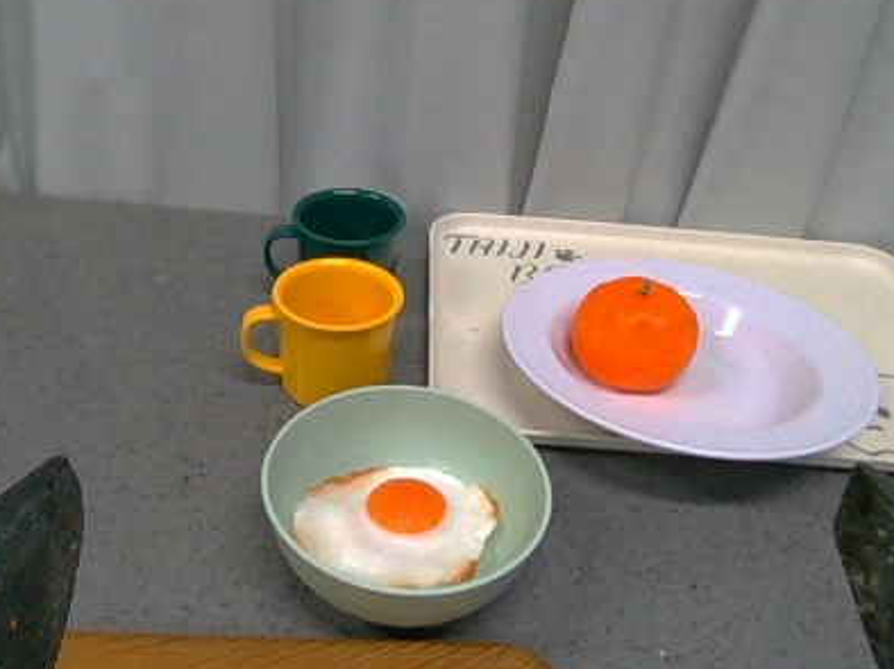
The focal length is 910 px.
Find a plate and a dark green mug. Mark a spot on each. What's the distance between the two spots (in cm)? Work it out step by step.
Plate: pixel (781, 386), depth ≈ 58.7 cm
Dark green mug: pixel (357, 223), depth ≈ 64.0 cm
Gap in the image plane ≈ 29.8 cm
Depth gap = 64.0 - 58.7 = 5.3 cm
Total distance = √(gap in the image plane² + depth gap²) = √(29.8² + 5.3²) = 30.3 cm
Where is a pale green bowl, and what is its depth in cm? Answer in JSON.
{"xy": [386, 425], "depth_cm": 47.7}
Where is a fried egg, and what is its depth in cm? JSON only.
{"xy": [393, 527], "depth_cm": 43.6}
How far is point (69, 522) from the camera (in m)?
0.097
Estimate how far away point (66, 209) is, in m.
0.758
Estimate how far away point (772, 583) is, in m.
0.452
